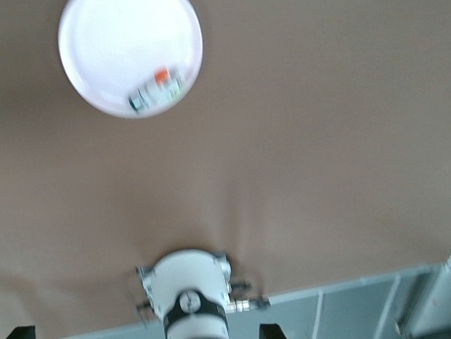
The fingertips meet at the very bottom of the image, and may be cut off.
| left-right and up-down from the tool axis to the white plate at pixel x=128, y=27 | 1.7 in left; 9.2 in up |
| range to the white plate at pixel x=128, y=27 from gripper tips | 16.8 in |
